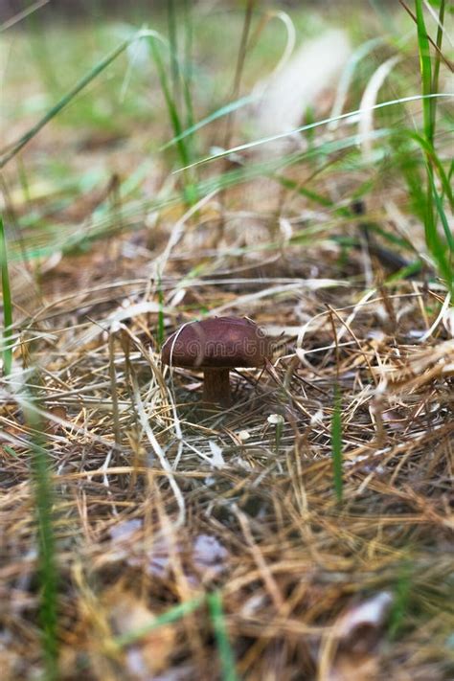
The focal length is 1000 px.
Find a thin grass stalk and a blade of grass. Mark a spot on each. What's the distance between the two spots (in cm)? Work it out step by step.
Thin grass stalk: at (173, 120), depth ≈ 65.9 cm
Blade of grass: at (312, 124), depth ≈ 48.6 cm
Difference in the image plane ≈ 8.7 cm
Depth difference = 65.9 - 48.6 = 17.3 cm
Straight-line distance = √(difference in the image plane² + depth difference²) = √(8.7² + 17.3²) = 19.4 cm
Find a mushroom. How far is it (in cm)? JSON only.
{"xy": [216, 351], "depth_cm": 49.9}
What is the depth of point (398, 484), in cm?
46.2
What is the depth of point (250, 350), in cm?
50.2
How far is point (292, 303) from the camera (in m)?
0.647
